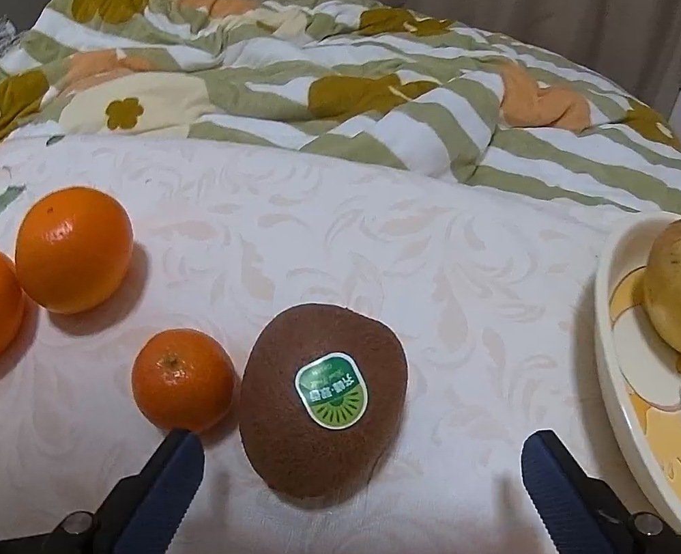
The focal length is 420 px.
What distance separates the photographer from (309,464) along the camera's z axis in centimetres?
10.8

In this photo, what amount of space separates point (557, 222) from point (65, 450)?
274mm

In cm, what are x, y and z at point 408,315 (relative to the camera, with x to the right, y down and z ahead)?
(2.9, 1.6, 17.6)

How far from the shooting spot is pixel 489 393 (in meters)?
0.155

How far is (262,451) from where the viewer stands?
0.111 m

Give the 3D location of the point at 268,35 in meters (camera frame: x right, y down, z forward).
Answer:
(-0.143, -0.474, 0.713)

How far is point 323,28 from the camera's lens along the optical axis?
836 mm

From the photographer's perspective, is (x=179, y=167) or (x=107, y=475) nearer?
(x=107, y=475)

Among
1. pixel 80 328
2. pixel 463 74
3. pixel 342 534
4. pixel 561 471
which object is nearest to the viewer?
pixel 561 471

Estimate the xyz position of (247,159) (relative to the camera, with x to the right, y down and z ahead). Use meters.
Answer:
(-0.055, -0.070, 0.239)

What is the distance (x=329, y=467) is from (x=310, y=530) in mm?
34

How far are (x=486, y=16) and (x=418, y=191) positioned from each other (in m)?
1.173

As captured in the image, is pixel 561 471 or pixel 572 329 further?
pixel 572 329

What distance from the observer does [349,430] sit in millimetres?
109

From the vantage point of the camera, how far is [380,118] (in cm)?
49.4

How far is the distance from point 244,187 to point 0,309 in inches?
5.58

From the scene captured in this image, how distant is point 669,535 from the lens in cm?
4.9

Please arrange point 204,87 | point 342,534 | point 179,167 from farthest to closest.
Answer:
point 204,87 > point 179,167 > point 342,534

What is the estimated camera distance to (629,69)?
3.240 ft

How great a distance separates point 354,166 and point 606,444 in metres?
0.195

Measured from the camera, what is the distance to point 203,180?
0.227 metres

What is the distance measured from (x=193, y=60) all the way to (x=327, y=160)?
0.663 meters
